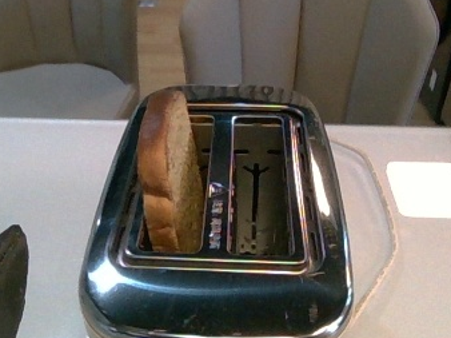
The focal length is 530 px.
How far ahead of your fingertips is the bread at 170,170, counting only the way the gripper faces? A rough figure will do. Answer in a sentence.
The forward offset of the bread at 170,170 from the gripper's fingertips along the approach axis is 8 inches.
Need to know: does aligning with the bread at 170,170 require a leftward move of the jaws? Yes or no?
yes
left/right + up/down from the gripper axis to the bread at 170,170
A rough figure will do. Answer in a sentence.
Aligning the claw with the bread at 170,170 in the tool frame takes 1 inch to the left and 5 inches down.
